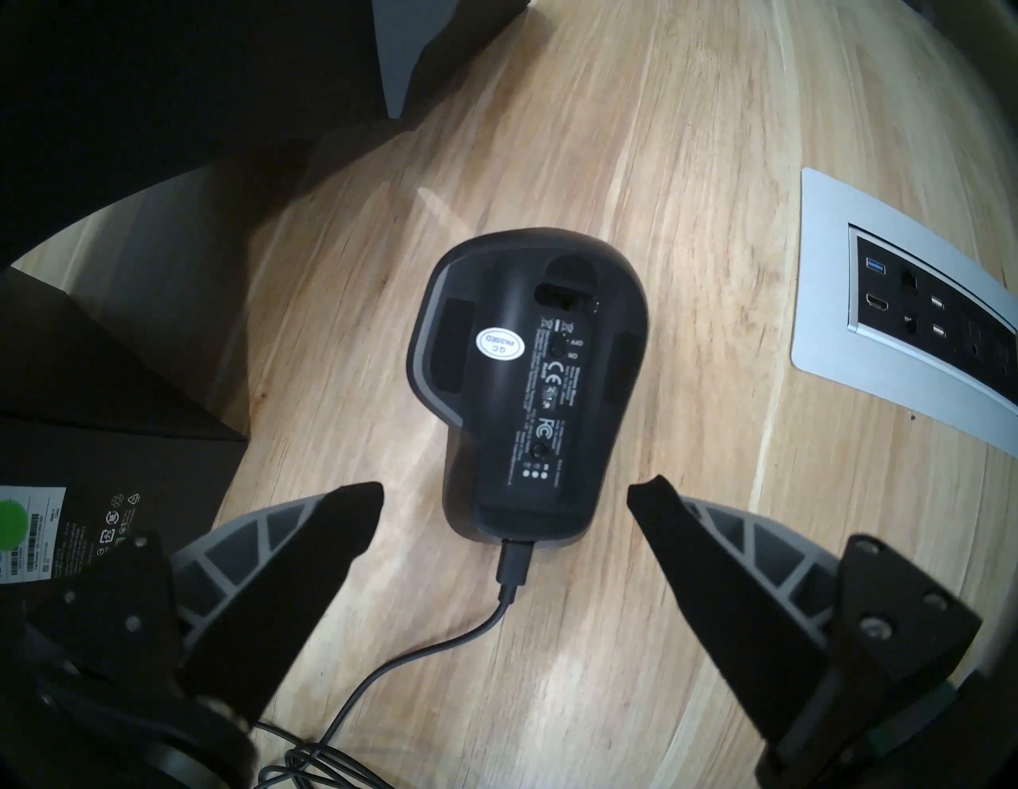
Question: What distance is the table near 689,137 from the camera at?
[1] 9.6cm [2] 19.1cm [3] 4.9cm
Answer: 2

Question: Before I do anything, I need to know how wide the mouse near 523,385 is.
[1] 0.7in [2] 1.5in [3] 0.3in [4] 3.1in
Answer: 4

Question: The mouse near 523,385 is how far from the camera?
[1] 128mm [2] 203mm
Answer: 1

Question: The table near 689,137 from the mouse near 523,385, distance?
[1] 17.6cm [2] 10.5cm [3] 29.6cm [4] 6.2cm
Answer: 1

